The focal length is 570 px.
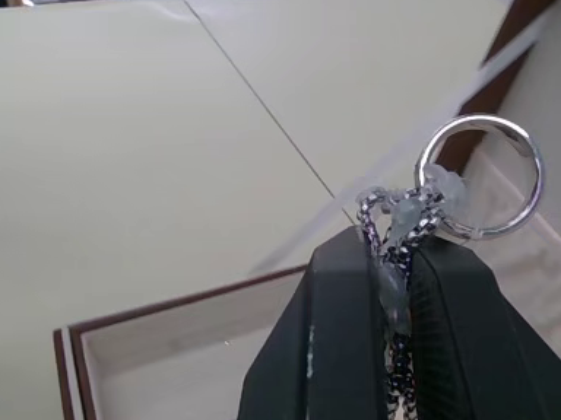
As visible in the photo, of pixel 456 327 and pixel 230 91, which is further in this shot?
pixel 230 91

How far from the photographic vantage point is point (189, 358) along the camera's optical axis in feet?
0.891

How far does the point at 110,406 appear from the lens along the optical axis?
24.8 centimetres

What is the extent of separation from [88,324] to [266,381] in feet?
0.644

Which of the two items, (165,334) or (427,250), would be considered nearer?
(427,250)

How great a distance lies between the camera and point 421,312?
80 millimetres

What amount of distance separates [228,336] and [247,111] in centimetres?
22.9

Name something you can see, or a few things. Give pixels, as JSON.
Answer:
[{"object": "ring", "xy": [481, 178]}, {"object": "silver chain", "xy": [396, 289]}]

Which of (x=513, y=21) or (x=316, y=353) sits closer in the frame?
(x=316, y=353)

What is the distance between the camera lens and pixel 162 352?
27.3 centimetres

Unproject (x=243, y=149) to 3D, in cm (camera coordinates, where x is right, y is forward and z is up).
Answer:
(-2.7, 42.6, 4.5)

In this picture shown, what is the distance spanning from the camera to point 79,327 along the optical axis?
0.807 feet

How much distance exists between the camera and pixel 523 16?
0.234 meters

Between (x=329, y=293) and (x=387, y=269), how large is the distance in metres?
0.017

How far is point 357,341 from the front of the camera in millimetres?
68

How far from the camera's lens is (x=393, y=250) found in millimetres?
91

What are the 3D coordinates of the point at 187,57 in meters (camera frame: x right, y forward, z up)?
(-0.082, 0.519, 0.137)

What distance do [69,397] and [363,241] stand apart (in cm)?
17.7
